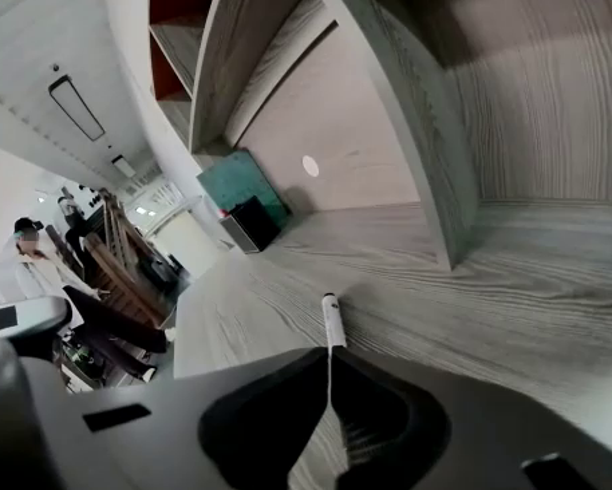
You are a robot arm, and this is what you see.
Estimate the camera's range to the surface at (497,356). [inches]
About 3.3in
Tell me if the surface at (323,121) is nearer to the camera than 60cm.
Yep
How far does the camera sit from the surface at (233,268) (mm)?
About 518mm
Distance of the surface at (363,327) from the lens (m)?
About 0.169m
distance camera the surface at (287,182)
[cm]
About 53.3cm
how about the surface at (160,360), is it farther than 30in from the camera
Yep
